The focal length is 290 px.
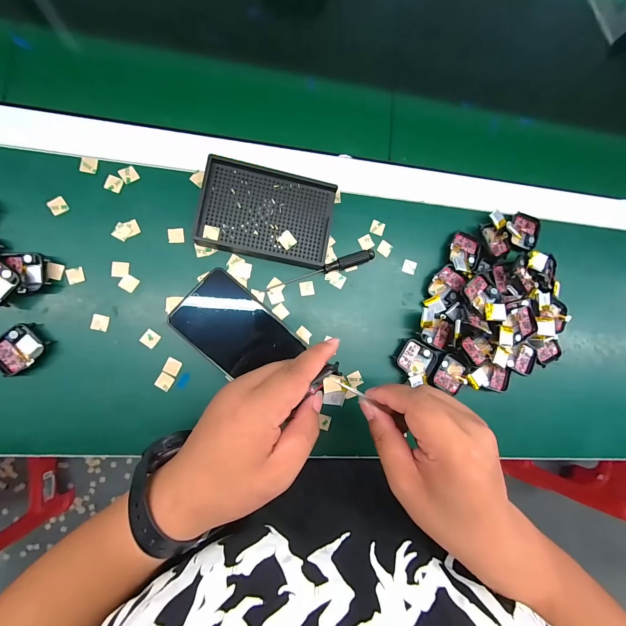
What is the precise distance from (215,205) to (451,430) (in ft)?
0.951

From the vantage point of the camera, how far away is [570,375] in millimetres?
379

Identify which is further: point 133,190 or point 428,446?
point 133,190

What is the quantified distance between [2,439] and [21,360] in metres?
0.082

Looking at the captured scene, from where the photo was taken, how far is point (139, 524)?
0.195 meters

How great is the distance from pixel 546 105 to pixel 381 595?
140.0 centimetres

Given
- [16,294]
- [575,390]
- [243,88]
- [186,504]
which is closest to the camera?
[186,504]

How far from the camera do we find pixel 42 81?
1.046 ft

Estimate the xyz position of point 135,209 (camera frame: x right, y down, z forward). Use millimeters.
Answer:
(-186, -108, 309)

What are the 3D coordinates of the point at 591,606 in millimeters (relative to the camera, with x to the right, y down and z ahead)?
(226, 238, 239)

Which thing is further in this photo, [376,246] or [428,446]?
[376,246]

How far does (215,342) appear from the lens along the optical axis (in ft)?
0.983

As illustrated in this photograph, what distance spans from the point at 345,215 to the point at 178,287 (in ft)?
0.658

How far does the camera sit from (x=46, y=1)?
0.584m

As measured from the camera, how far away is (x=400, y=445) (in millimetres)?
217

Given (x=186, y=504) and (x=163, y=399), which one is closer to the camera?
(x=186, y=504)

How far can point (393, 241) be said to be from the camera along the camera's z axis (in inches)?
13.67

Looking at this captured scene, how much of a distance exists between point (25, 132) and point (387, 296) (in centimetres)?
54.7

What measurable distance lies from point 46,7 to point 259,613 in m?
1.020

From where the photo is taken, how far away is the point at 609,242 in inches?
15.09

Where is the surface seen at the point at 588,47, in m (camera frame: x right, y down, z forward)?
(0.803, -0.775, 0.858)

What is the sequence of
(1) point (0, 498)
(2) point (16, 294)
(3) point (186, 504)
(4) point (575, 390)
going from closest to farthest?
(3) point (186, 504) → (2) point (16, 294) → (4) point (575, 390) → (1) point (0, 498)

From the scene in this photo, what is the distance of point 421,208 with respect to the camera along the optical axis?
1.153 feet
